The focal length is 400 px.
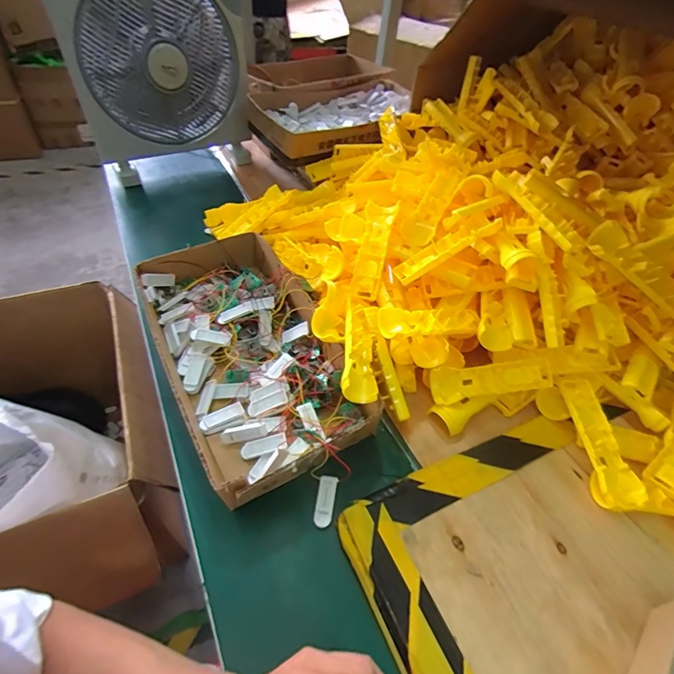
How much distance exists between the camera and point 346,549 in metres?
0.445

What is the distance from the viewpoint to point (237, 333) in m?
0.614

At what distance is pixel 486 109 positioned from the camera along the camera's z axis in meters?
0.847

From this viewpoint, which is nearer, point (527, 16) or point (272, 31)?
point (527, 16)

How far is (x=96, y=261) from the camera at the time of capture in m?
1.868

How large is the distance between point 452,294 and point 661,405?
13.90 inches

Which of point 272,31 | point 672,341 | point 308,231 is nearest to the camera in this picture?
point 672,341

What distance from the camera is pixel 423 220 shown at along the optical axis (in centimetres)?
61.9

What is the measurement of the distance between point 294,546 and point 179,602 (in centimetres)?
82.1

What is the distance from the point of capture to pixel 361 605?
418 mm

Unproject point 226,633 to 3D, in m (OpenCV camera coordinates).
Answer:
(-0.110, 0.297, 0.397)

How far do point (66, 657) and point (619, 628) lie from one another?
52.3cm

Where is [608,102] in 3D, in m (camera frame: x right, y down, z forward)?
(0.534, -0.461, 0.780)

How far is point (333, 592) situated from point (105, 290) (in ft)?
3.069

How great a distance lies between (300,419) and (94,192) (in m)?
2.275

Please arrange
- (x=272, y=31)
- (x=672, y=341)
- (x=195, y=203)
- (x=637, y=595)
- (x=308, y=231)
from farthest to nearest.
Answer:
(x=272, y=31), (x=195, y=203), (x=308, y=231), (x=672, y=341), (x=637, y=595)

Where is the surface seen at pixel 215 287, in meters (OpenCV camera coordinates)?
(-0.208, -0.085, 0.680)

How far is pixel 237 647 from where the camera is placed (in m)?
0.391

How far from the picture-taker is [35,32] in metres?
2.021

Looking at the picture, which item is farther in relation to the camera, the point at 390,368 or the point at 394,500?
the point at 390,368

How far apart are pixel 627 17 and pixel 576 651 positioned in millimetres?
812

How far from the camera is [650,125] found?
740 mm

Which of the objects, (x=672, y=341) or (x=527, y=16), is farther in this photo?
(x=527, y=16)
